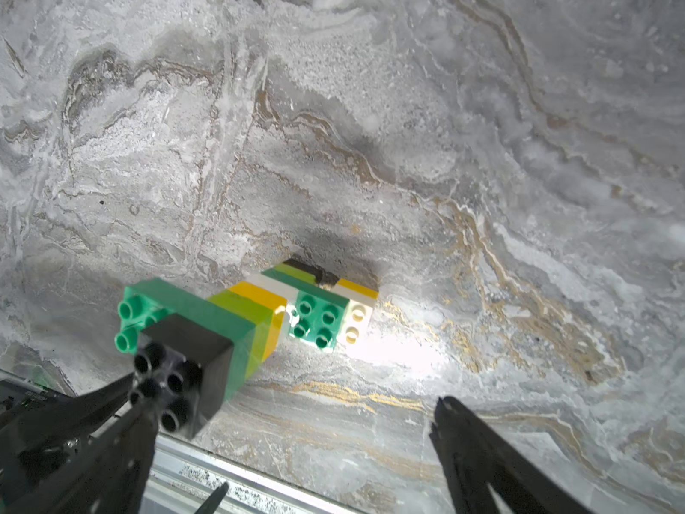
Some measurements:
**Question:** find the forward offset of the black top brick at x=186, y=351 from the fingertips along the tool axis
Give it in inches.
**Answer:** 0.7 in

**Question:** To get my fingers lined up with the black top brick at x=186, y=351, which way and how far do I move sideways (inches)?
**Answer:** 1.7 in to the left

